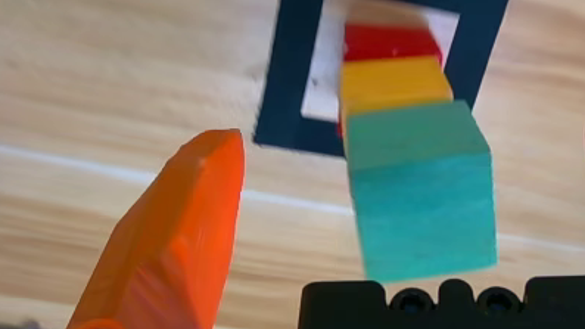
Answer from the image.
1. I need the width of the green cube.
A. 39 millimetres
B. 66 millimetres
A.
